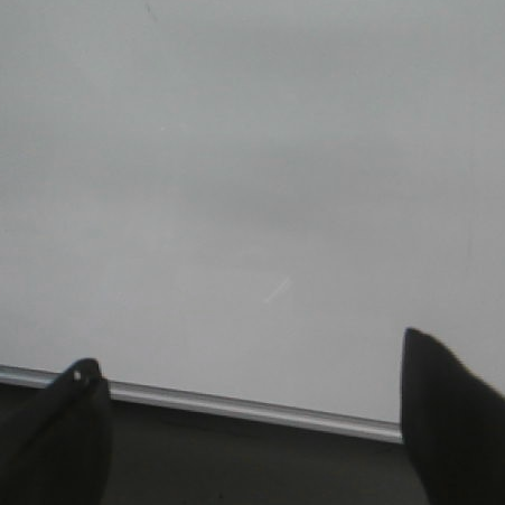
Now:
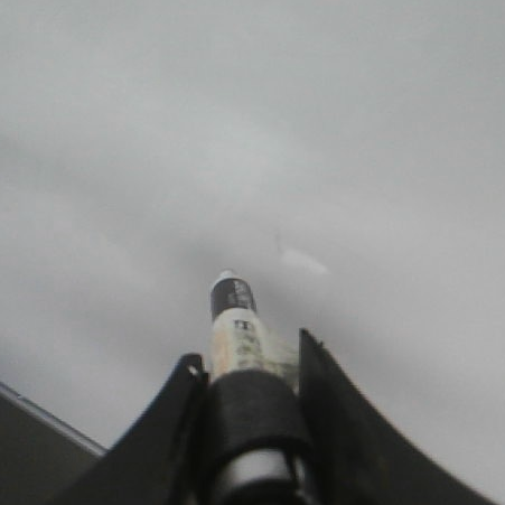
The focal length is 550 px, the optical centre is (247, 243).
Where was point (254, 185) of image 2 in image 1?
out of view
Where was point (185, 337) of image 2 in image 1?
[120, 164]
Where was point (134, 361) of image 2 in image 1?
[87, 228]
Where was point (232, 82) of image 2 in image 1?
out of view
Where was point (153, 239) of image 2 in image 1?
[55, 61]
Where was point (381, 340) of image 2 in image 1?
[275, 48]
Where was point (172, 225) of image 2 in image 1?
[66, 35]
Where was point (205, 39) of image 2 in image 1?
out of view
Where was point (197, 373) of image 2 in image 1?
on the gripper
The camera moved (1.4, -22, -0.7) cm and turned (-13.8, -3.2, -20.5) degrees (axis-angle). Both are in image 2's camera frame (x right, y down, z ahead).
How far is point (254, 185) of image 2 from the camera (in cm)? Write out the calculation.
Match in image 1: out of view, so can't triangulate
Depth ~ 27.2 cm
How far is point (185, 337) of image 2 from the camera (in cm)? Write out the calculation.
Match in image 1: (120, 164)
Lens distortion: small
With the camera's turn undone = (120, 164) rotated by (13.8, 3.2, 20.5) degrees = (206, -12)
Parallax in y = -12 - 337 = -349 px
Pixels from centre = -12 - 243 = -255 px
Depth = (focal length * move down - pixels from centre * move ahead) / parallax = (550 * (-22) - (-255) * (-0.7)) / (-349) = (-12100 - 178.5) / (-349) = -12278.5 / (-349) = 35.2 cm
